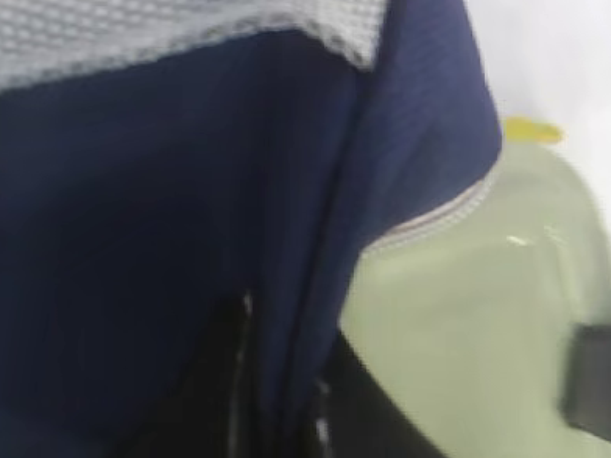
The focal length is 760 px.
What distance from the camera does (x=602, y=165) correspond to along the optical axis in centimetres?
54.1

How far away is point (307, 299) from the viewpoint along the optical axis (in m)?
0.10

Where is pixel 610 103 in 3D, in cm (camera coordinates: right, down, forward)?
(21.6, -9.0, 55.7)

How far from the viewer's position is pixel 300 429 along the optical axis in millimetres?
86

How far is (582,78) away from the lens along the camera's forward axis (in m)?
0.55

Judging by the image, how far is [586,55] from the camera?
55.1cm

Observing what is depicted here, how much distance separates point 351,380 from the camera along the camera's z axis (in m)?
0.09

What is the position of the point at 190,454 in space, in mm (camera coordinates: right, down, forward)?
(-11, 22, 77)

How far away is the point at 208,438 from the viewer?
0.08m

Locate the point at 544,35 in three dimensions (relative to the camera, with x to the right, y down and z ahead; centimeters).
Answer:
(16.4, -13.4, 53.0)

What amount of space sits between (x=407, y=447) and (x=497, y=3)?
478 millimetres

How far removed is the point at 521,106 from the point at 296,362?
44.5cm

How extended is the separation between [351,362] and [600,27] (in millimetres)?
535

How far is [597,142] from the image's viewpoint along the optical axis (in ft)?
1.79

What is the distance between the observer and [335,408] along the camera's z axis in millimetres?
87
